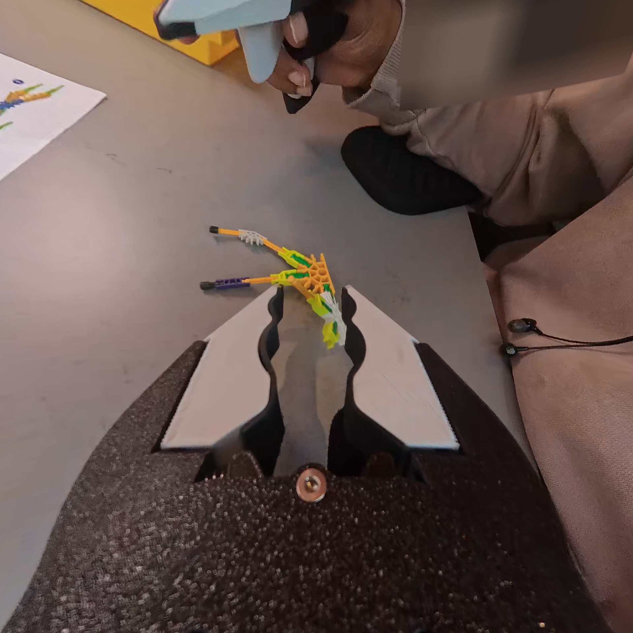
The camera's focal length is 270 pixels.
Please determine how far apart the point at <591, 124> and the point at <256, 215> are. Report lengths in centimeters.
Straight line: 30.2cm.
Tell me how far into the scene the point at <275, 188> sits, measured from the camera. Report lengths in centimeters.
Close to 24.6cm.
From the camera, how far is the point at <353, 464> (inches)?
It's 6.3in away.
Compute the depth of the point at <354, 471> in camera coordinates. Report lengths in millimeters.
It's roughly 158mm from the lens.
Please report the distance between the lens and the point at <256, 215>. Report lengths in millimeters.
Depth: 225mm.
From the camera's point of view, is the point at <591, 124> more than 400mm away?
no
